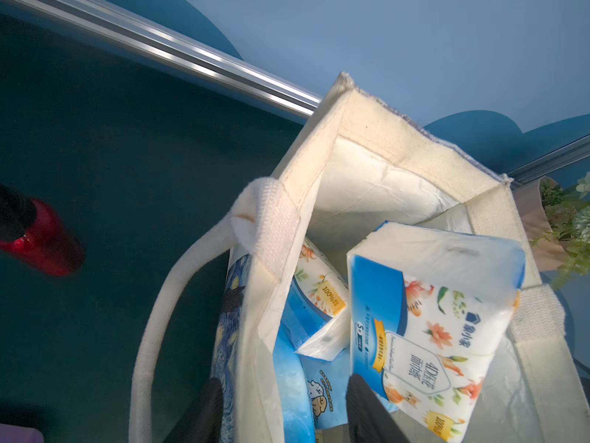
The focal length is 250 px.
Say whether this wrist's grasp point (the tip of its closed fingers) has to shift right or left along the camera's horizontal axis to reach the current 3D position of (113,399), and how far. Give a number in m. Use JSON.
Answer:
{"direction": "left", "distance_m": 0.195}

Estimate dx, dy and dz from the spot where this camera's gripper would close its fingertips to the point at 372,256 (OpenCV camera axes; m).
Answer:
(0.055, -0.034, 0.073)

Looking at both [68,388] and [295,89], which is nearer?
[68,388]

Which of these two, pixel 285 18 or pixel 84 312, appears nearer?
pixel 84 312

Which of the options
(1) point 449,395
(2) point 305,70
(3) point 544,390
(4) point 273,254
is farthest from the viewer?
(2) point 305,70

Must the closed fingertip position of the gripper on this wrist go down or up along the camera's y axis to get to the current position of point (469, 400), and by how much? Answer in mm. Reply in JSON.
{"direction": "down", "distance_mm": 41}

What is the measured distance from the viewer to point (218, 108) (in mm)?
429

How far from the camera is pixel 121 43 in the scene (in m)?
0.335

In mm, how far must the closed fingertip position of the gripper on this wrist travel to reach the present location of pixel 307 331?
101

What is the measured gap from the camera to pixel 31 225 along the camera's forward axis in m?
0.178

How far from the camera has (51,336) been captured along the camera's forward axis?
0.246m

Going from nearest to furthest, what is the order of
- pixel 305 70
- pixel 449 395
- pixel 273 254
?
pixel 273 254 < pixel 449 395 < pixel 305 70

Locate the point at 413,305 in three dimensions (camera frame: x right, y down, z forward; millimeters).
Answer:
(70, 47, 147)

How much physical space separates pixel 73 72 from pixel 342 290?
442mm

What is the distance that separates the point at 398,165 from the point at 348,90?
0.240ft

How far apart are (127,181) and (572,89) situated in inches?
29.48

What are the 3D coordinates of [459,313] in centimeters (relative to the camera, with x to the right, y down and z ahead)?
(8.7, 4.6, 13.2)

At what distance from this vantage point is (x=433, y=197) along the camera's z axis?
21.0 cm

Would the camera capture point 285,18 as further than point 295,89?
No

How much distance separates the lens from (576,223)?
46.2cm

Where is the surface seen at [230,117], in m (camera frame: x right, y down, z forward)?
(-0.112, -0.166, 0.434)

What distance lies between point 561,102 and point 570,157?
0.620 feet

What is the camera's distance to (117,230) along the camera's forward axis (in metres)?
0.305

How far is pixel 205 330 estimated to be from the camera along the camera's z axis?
0.315 metres

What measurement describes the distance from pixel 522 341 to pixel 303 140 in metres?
0.232

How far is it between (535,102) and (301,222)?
61.7cm

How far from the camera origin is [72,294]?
26.5 cm
